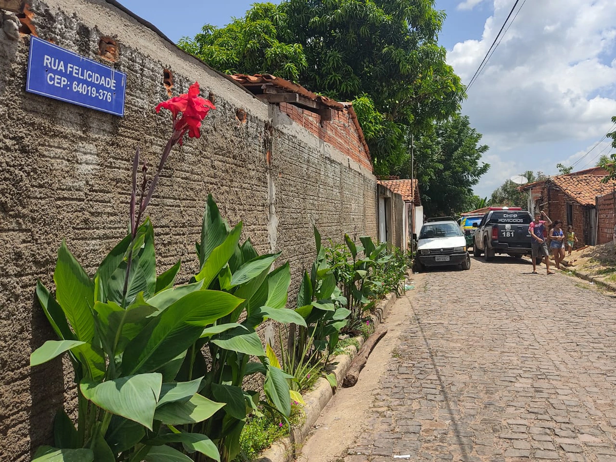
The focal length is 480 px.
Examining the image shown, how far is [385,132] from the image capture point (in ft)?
50.1

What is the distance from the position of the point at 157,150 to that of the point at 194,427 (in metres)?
1.66

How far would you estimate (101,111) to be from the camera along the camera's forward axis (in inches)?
96.8

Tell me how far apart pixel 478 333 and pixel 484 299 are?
3.03m

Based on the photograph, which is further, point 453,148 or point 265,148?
point 453,148

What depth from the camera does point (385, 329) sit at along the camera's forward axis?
7332 millimetres

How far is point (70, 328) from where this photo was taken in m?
2.14

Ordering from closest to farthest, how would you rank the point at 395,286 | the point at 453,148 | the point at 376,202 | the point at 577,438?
1. the point at 577,438
2. the point at 395,286
3. the point at 376,202
4. the point at 453,148

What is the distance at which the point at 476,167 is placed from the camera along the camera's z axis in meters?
32.4

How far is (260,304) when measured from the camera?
9.48 ft

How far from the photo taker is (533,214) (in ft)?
98.2

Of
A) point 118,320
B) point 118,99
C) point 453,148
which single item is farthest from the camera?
point 453,148

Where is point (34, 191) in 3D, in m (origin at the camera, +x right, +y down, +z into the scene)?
(-1.16, -0.17, 2.05)

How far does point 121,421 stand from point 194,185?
69.2 inches

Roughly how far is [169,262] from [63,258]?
3.84 ft

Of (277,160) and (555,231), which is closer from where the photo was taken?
(277,160)

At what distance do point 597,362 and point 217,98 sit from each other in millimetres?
5122

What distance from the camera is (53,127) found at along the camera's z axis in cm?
217

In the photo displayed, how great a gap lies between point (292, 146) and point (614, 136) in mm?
12051

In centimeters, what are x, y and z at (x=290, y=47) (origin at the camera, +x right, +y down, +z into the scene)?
(-50, -521, 1380)

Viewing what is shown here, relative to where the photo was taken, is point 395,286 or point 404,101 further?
point 404,101

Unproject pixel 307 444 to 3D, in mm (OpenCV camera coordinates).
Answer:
(-2, 1741, 3957)

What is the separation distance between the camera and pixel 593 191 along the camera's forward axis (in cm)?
2219
